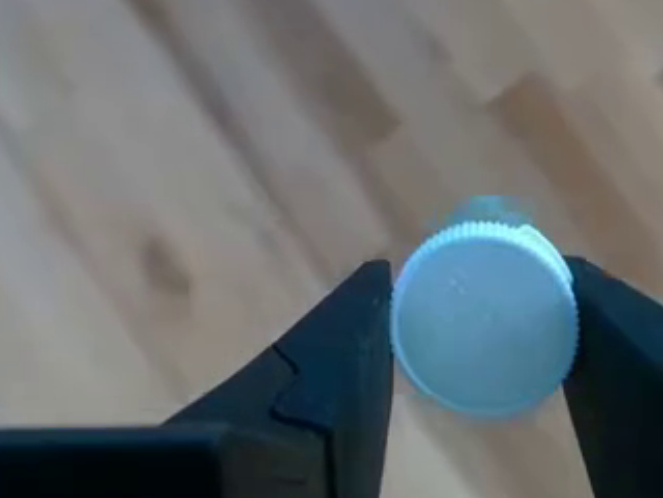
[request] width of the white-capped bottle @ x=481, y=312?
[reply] 2.8 cm.
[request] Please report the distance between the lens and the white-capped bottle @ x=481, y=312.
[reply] 9.4 cm.
